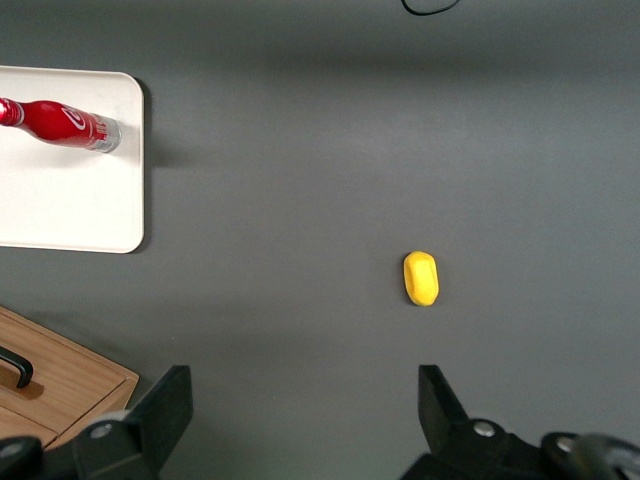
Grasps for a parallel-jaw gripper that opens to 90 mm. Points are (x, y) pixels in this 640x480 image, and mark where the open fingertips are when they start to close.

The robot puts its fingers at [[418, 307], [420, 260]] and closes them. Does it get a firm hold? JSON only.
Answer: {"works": false, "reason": "finger_hits_object"}

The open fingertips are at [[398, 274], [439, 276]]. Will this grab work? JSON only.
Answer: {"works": true}

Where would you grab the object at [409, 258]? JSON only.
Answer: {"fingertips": [[397, 278], [440, 274]]}

